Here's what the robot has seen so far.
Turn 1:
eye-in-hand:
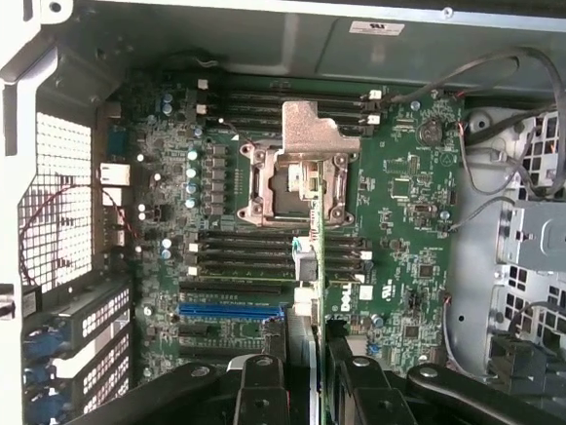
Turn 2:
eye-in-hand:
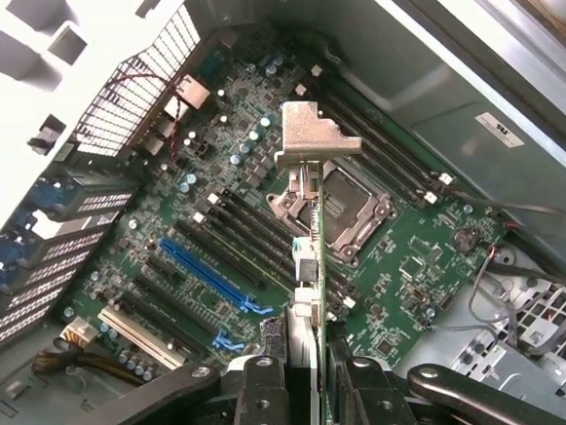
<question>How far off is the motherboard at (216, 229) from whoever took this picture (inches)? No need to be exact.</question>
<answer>13</answer>
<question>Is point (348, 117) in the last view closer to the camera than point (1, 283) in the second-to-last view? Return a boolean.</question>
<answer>false</answer>
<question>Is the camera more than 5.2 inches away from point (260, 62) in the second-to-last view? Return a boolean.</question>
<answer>true</answer>
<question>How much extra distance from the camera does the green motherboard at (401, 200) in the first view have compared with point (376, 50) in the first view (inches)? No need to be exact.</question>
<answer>3</answer>
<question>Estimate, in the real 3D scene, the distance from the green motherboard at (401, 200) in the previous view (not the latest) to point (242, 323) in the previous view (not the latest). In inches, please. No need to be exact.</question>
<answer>7</answer>
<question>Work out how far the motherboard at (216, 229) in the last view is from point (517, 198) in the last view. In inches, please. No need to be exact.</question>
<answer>9</answer>
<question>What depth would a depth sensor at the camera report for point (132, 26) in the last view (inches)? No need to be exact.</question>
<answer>8</answer>
